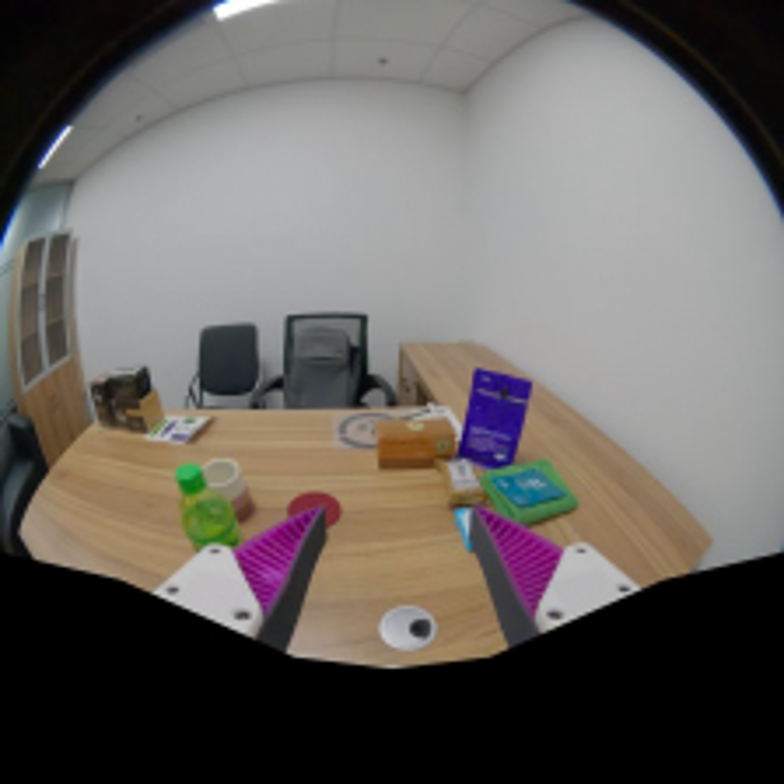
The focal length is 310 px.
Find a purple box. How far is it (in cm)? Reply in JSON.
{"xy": [498, 414], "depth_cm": 57.2}
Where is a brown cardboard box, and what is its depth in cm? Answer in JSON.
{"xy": [414, 442], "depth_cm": 56.6}
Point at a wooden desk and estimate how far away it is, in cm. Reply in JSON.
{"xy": [351, 579], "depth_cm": 35.0}
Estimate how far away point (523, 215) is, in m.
1.048
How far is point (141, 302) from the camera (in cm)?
142.1
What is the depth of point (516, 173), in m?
1.017
